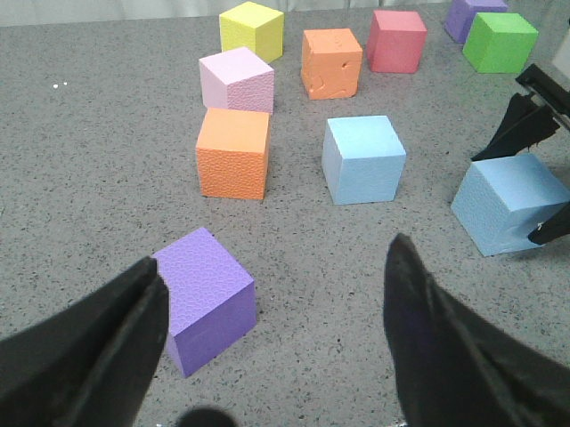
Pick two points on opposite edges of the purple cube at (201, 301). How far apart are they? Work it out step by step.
Physical size ≈ 8.1 cm
Endpoints: (165, 247), (230, 344)
Size in pixels = √((230 - 165)² + (344 - 247)²) = 117 px
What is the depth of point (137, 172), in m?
0.433
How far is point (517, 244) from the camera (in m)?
0.374
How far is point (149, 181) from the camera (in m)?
0.425
